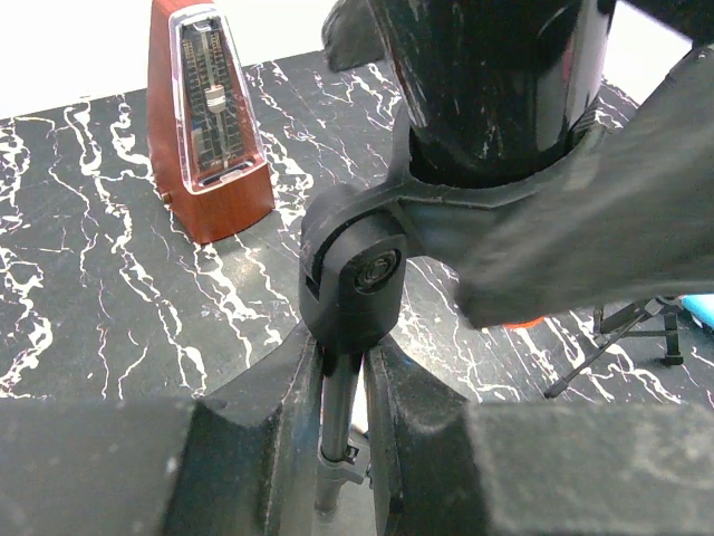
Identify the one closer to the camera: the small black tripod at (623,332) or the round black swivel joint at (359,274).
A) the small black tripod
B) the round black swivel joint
B
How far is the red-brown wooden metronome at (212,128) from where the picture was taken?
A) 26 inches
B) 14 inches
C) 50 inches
B
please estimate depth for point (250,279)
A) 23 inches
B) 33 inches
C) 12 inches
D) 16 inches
D
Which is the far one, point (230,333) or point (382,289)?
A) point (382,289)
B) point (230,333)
B
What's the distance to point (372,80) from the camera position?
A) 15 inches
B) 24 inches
B
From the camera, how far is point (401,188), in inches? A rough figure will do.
4 inches.
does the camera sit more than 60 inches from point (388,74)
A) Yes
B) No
B
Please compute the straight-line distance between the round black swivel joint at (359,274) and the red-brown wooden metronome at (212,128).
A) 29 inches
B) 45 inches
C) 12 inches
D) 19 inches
C
